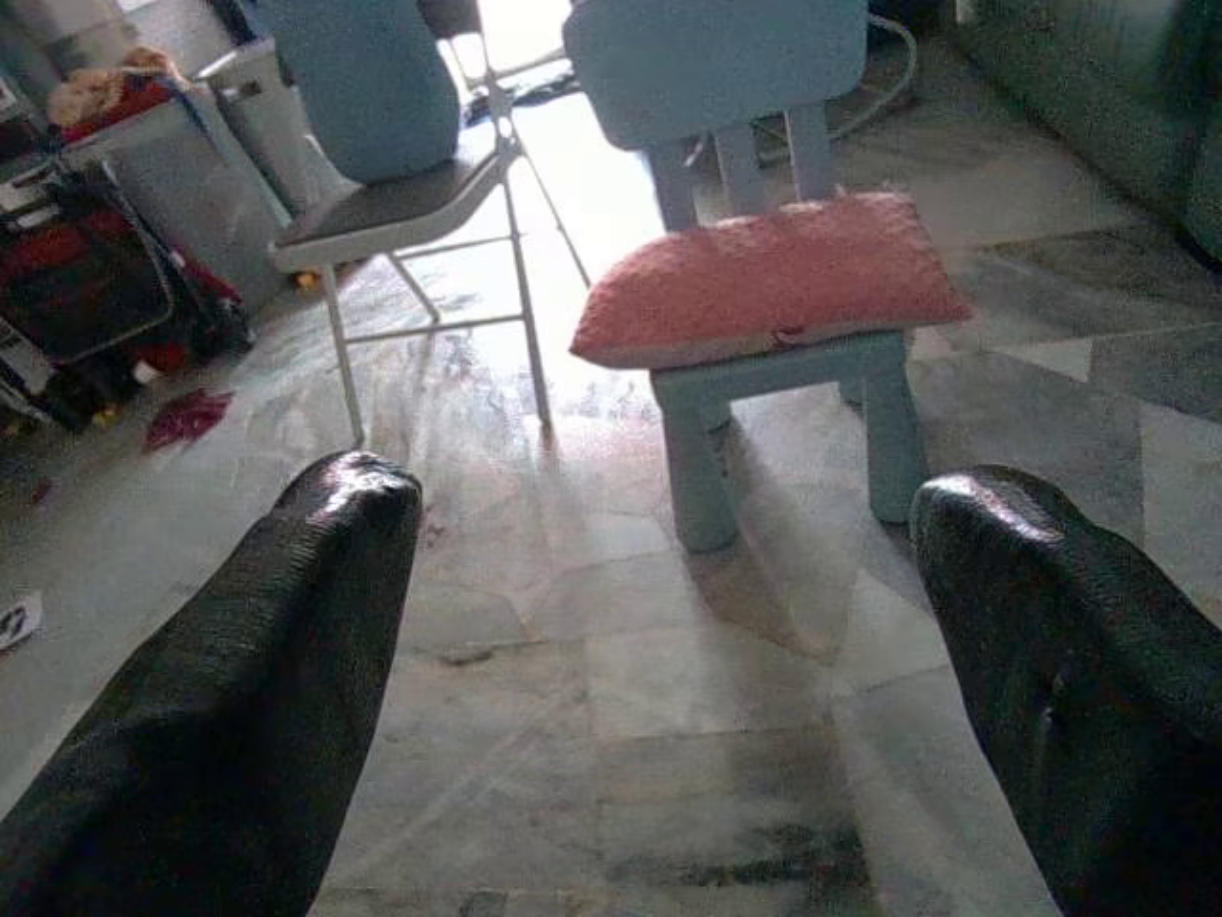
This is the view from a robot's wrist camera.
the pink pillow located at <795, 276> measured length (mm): 392
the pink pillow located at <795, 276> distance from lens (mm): 853
